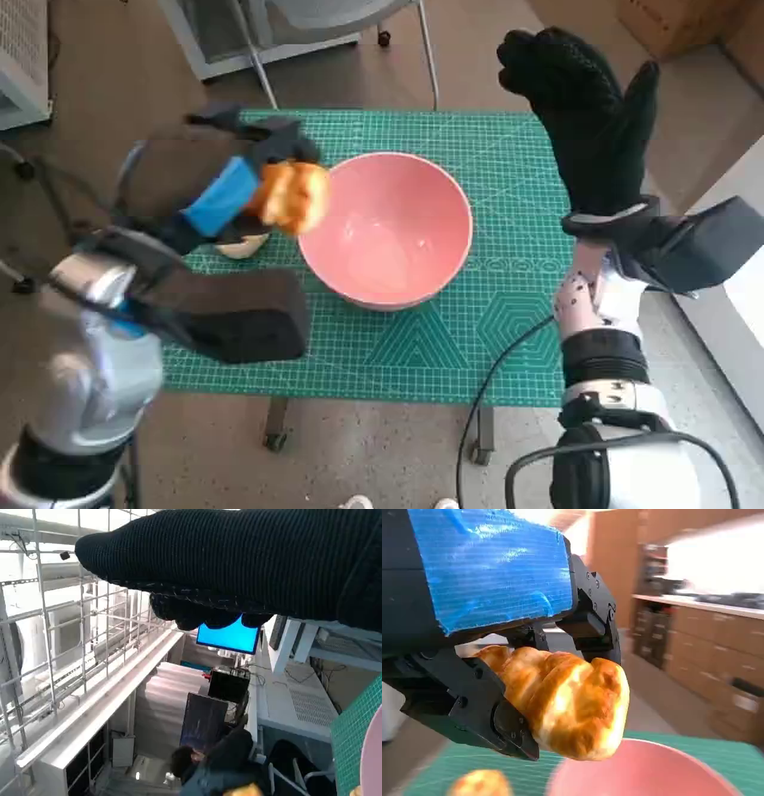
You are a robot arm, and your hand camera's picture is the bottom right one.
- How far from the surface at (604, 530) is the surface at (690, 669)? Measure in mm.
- About 2407 mm, straight-line.
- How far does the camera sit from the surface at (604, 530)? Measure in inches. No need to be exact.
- Close to 136 in.
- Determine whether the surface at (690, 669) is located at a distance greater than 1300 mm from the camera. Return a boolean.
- true
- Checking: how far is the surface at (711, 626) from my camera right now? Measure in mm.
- Approximately 2067 mm.
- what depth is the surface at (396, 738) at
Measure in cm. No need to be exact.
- Approximately 144 cm.
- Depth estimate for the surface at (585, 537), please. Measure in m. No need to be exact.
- The camera is 3.76 m from the surface at (585, 537).
